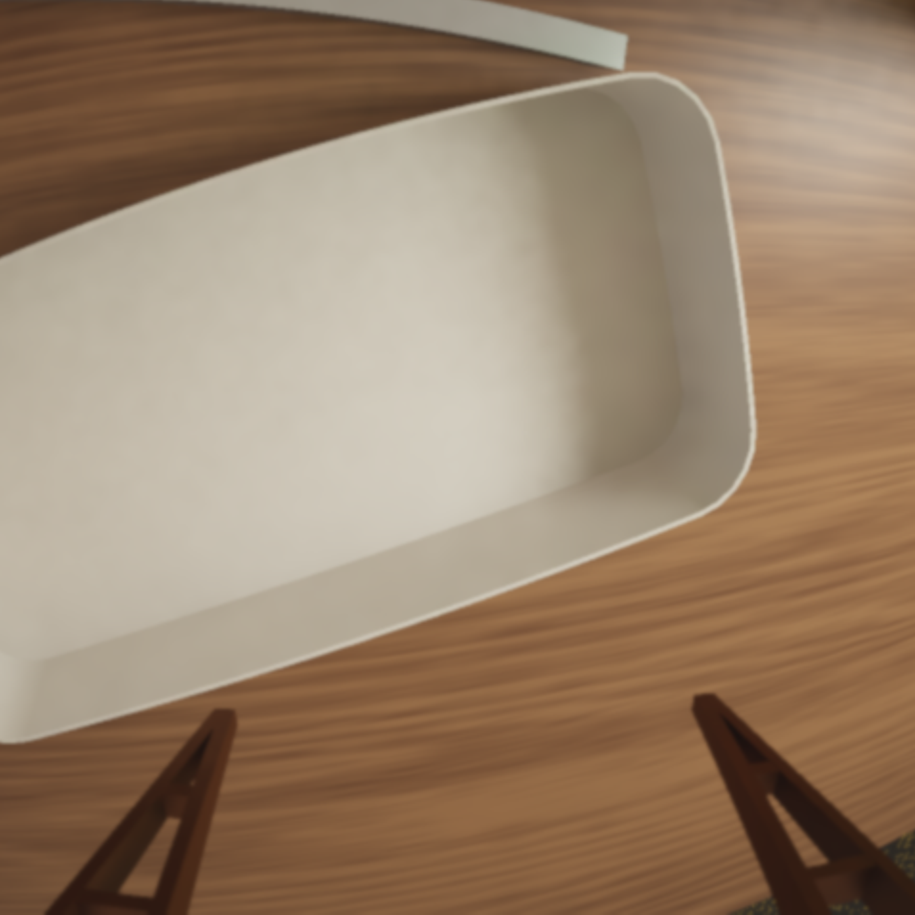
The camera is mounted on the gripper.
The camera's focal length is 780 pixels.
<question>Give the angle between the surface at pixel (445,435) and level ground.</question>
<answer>0 degrees</answer>
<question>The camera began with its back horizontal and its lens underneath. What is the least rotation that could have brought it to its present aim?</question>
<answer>26 degrees</answer>
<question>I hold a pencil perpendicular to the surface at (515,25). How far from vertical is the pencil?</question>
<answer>0 degrees</answer>
